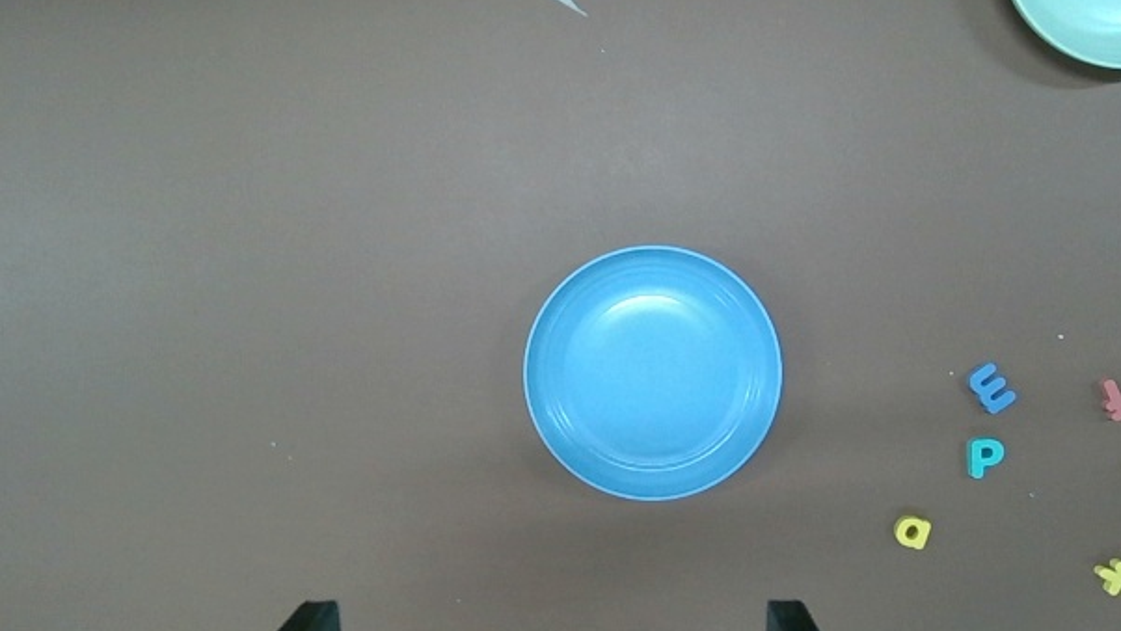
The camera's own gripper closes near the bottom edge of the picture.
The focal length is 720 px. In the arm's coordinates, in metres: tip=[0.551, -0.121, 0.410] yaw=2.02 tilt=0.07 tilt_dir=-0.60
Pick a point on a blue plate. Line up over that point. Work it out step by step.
Blue plate: at (654, 373)
Where the gripper would land: (620, 360)
Error right in the picture: about 0.027 m
Error up in the picture: about -0.011 m
Picture right, in the arm's axes = (cos(yaw), sin(yaw)) = (cos(2.02), sin(2.02)) = (-0.434, 0.901)
Picture up, in the arm's axes = (-sin(yaw), cos(yaw)) = (-0.901, -0.434)
Move = error right * picture right + error up * picture up = 0.027 * (-0.434, 0.901) + (-0.011) * (-0.901, -0.434) = (-0.002, 0.029) m
New position = tip + move = (0.551, -0.121) + (-0.002, 0.029) = (0.549, -0.092) m
Distance to move = sqrt((-0.002)^2 + 0.029^2) = 0.029 m
Lined up before moving (within 0.02 m)? 0.029 >= 0.02, so no
